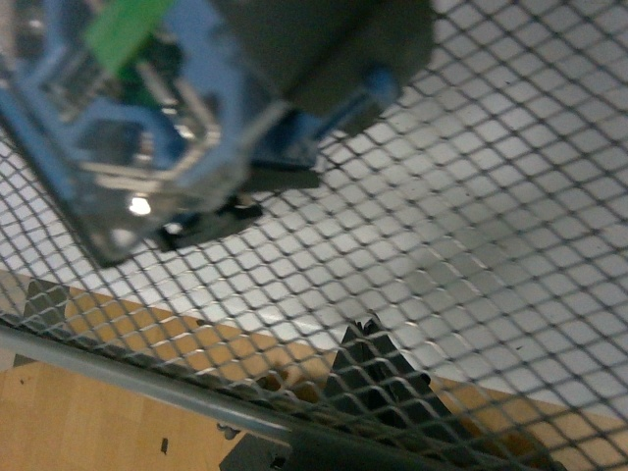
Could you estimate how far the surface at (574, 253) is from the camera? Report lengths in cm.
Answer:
13 cm.
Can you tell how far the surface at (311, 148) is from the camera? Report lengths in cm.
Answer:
7 cm.
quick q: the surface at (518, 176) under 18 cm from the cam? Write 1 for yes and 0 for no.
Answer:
1
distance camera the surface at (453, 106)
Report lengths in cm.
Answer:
14 cm.
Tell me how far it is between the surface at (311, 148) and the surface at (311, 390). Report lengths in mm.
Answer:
50 mm.
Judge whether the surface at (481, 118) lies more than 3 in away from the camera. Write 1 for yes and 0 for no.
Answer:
1
